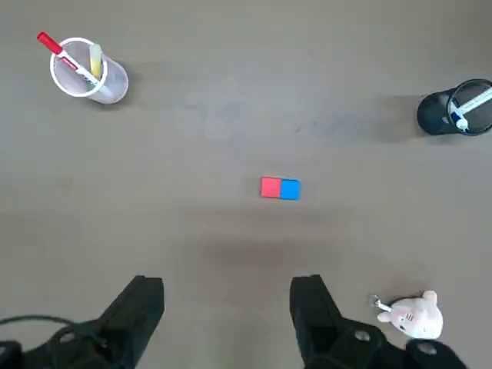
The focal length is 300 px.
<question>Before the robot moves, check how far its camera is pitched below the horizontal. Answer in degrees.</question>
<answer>84</answer>
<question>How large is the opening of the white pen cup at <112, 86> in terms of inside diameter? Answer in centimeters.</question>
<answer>7.9</answer>
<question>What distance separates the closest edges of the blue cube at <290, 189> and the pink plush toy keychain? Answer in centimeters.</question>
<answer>27.0</answer>
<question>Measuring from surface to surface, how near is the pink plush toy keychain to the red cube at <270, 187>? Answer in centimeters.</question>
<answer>29.5</answer>
